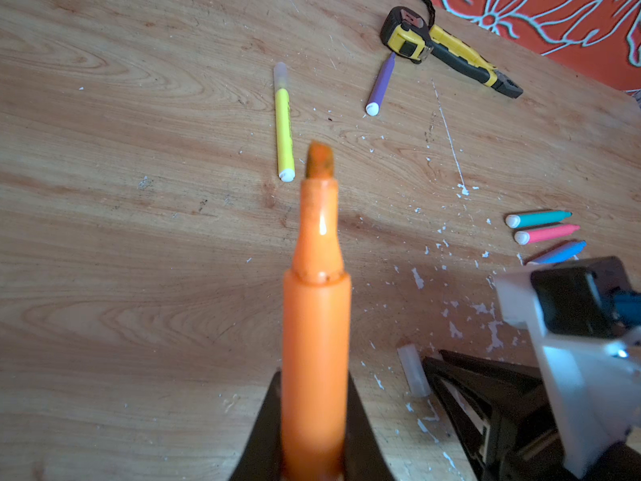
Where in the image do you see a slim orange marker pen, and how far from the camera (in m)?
(316,312), 0.056 m

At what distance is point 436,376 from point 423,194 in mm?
179

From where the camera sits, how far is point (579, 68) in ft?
2.027

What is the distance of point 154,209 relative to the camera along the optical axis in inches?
8.28

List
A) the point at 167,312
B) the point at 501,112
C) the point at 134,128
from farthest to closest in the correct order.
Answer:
the point at 501,112, the point at 134,128, the point at 167,312

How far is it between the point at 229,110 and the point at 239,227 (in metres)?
0.120

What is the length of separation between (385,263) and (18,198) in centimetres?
29.8

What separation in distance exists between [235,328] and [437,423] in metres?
0.183

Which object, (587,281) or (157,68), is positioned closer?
(587,281)

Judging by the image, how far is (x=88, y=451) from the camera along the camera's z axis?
0.156 m

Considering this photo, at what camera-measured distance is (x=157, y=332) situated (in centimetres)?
18.6

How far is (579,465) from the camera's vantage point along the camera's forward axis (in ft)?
0.459

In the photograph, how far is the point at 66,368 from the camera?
0.163m

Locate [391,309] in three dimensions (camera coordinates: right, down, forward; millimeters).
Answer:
(65, 59, 256)

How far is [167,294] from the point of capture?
19.5 cm

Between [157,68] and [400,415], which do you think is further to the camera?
[157,68]

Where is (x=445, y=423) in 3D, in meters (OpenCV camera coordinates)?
(0.104, 0.144, 0.238)

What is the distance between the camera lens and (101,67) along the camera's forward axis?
23.1 cm
